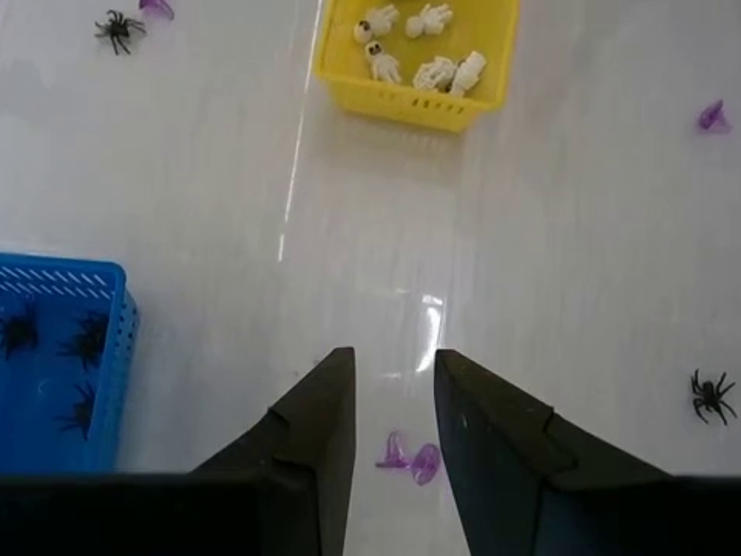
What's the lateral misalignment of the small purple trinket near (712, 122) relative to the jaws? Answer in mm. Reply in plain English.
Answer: 241 millimetres to the right, roughly.
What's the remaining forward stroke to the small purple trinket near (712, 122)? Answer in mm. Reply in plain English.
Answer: Estimated 268 millimetres.
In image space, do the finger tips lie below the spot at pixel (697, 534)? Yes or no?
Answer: No.
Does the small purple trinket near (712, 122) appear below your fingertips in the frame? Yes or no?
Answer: No.
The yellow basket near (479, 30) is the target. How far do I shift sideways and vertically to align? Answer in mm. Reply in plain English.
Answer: Correction is 77 millimetres to the right and 102 millimetres up.
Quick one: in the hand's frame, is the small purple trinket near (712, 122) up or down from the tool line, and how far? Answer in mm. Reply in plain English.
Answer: The up/down offset of the small purple trinket near (712, 122) from the tool axis, in the tool frame, is 43 millimetres up.
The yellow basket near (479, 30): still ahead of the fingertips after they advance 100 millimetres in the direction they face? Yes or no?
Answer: yes
